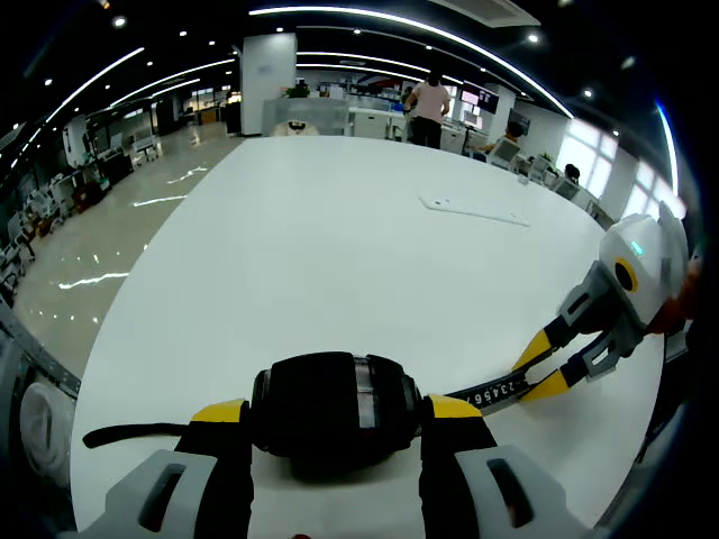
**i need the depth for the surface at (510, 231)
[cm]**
Around 38 cm.

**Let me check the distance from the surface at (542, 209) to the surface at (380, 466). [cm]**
Around 86 cm.

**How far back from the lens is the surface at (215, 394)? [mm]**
Around 147 mm.

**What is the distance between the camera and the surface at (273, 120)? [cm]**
Around 122 cm.

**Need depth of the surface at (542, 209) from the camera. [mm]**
Around 568 mm.

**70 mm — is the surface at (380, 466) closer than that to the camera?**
No.

